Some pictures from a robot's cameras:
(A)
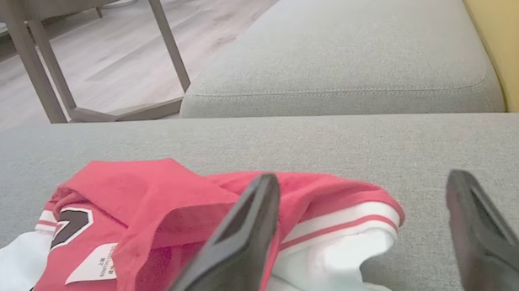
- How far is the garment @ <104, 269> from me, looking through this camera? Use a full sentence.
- From the lens, the garment @ <104, 269> is about 263 millimetres away.
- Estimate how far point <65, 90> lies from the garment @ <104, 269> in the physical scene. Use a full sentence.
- The 3D distance between the garment @ <104, 269> and point <65, 90> comes to 1490 millimetres.
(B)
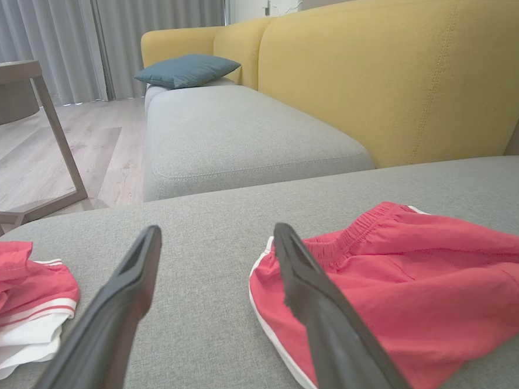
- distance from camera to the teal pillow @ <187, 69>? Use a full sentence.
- The distance from the camera to the teal pillow @ <187, 69> is 1611 millimetres.
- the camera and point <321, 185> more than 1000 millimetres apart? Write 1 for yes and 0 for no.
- 0
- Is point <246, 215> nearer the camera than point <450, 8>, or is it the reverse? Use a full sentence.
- Of point <246, 215> and point <450, 8>, the camera is closer to point <246, 215>.
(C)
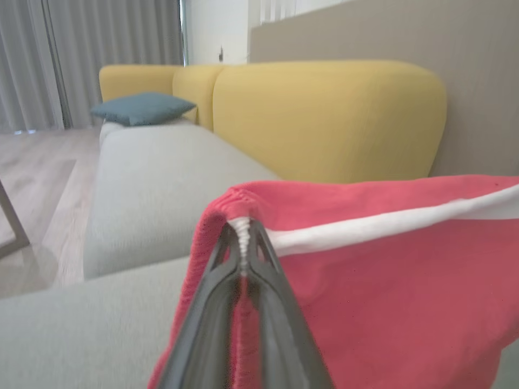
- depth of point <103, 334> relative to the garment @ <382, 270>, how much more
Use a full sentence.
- From the viewpoint, point <103, 334> is farther than the garment @ <382, 270> by approximately 121 millimetres.
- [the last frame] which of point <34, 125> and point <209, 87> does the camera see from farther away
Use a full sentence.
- Between point <209, 87> and point <34, 125>, the one that lies farther from the camera is point <34, 125>.
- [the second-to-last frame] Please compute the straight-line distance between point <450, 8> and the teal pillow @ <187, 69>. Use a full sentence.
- As the crow flies, point <450, 8> to the teal pillow @ <187, 69> is 1313 millimetres.
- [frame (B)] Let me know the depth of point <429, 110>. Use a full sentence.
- Point <429, 110> is at a depth of 677 millimetres.
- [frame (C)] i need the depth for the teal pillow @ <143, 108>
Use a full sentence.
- The distance from the camera to the teal pillow @ <143, 108> is 1510 millimetres.
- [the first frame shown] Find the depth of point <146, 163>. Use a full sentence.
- Point <146, 163> sits 351 millimetres from the camera.
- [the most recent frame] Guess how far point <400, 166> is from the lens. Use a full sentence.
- The depth of point <400, 166> is 688 millimetres.
